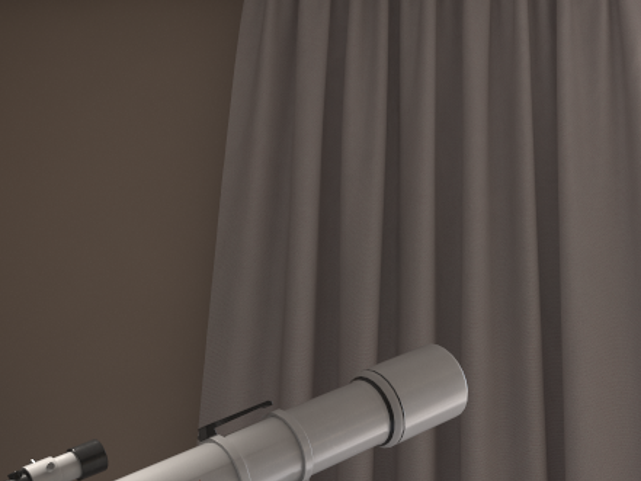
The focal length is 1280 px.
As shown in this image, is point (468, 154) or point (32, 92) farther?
point (32, 92)

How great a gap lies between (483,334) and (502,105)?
545 mm

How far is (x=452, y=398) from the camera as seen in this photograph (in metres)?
1.89

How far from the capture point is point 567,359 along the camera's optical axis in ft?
7.60

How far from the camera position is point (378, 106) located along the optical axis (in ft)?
8.66

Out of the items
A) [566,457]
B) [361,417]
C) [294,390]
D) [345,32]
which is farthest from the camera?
[345,32]

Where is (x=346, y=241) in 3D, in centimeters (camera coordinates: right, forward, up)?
(5, 252, 0)

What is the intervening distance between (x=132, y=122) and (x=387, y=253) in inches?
27.3

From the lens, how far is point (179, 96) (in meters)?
2.88

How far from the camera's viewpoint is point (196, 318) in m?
2.66

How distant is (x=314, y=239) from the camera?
254 centimetres

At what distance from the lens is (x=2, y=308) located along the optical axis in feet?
8.99

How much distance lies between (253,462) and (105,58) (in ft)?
4.96

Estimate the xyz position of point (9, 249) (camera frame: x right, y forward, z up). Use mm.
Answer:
(-680, 2795, -19)

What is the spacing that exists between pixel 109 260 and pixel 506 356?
890 millimetres

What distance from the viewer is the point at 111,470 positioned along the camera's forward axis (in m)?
2.55

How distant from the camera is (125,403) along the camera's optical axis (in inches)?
103

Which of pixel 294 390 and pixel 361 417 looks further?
pixel 294 390

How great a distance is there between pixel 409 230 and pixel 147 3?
938mm

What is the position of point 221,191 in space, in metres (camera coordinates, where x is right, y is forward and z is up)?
(-0.21, 2.68, 0.10)

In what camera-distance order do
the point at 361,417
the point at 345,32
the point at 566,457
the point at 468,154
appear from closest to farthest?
the point at 361,417 < the point at 566,457 < the point at 468,154 < the point at 345,32

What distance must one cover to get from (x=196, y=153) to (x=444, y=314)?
2.28 ft
